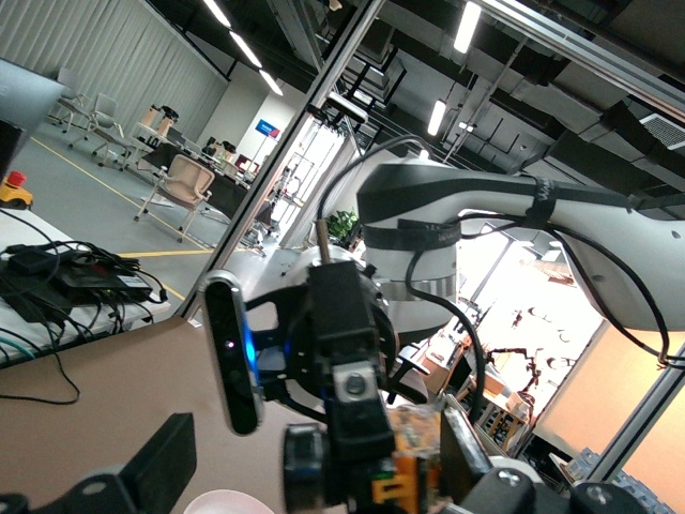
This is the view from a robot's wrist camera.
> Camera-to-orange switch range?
About 18.2 cm from the camera.
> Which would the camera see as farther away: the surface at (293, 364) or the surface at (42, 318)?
That would be the surface at (42, 318).
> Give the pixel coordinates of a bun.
I can't see the bun here.
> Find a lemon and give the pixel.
No lemon in view, so I can't say.
